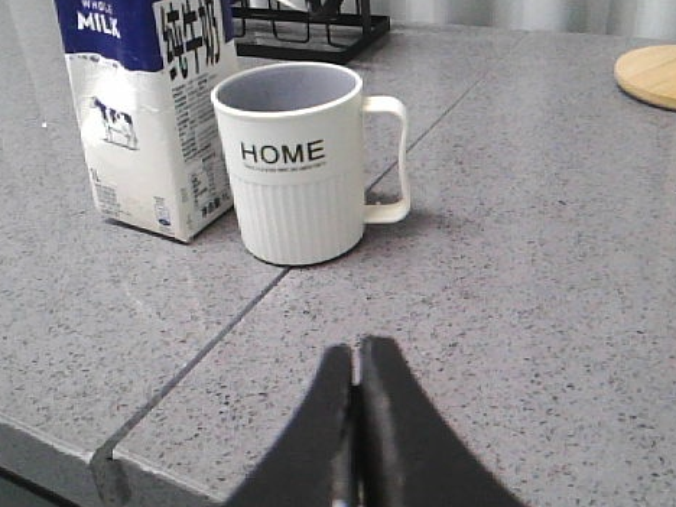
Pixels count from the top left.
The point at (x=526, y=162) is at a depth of 49 centimeters.
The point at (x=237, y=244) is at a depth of 43 centimeters.
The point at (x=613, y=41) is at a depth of 69 centimeters.
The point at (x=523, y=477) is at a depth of 28 centimeters.
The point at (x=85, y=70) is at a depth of 40 centimeters.
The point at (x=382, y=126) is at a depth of 56 centimeters.
